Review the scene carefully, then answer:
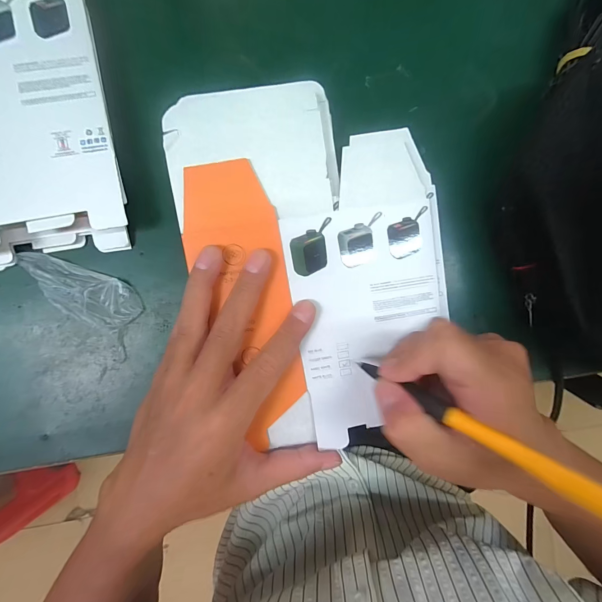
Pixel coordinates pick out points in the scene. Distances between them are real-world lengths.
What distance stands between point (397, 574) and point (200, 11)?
0.40m

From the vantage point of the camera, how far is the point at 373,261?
0.630 ft

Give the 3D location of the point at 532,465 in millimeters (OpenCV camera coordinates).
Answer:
(96, 68, 126)

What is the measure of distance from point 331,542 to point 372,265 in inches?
10.31

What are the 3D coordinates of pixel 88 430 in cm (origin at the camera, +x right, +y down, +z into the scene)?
(-14.7, 8.9, 20.7)

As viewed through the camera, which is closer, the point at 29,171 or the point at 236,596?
the point at 29,171

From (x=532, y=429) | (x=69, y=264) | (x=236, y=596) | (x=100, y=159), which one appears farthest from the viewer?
(x=236, y=596)

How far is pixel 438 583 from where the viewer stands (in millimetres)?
193

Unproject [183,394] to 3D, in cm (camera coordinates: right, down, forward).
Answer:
(-6.6, 5.3, 16.9)

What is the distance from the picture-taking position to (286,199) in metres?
0.18

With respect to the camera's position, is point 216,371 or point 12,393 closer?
point 216,371

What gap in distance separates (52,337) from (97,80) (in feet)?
0.55

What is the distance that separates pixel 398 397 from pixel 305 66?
0.23 meters

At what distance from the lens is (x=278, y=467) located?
0.623ft

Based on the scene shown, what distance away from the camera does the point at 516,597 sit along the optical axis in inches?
7.35

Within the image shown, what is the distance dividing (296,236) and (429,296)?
0.10 meters

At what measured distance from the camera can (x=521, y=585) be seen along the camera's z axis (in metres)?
0.20

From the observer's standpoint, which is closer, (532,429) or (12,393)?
(532,429)

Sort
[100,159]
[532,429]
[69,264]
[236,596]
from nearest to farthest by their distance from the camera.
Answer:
[532,429] < [100,159] < [69,264] < [236,596]

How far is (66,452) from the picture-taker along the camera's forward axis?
8.13 inches

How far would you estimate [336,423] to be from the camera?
0.655 ft

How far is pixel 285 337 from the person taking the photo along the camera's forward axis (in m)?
0.18

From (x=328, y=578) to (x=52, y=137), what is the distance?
34.5 centimetres
